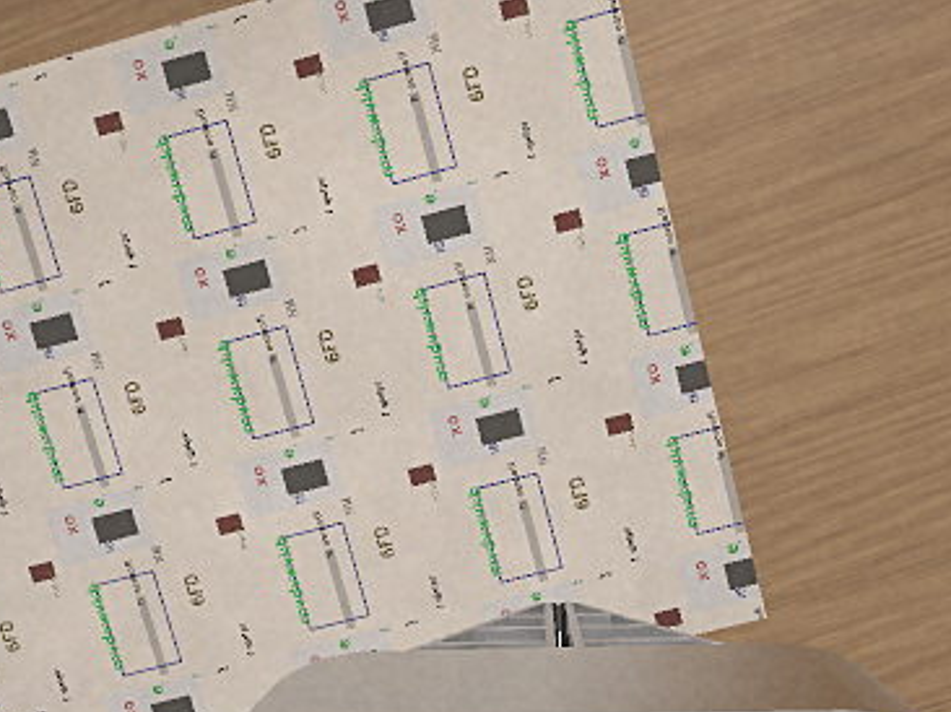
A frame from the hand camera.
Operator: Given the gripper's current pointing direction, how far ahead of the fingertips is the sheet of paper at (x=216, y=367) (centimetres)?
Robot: 6.4 cm
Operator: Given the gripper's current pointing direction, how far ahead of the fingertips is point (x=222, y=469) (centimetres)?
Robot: 6.5 cm
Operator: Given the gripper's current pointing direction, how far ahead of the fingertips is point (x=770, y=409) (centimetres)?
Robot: 5.9 cm
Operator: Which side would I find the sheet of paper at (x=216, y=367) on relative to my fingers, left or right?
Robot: left
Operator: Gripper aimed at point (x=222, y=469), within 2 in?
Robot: no
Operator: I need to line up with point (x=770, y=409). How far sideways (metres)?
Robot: 0.063 m right
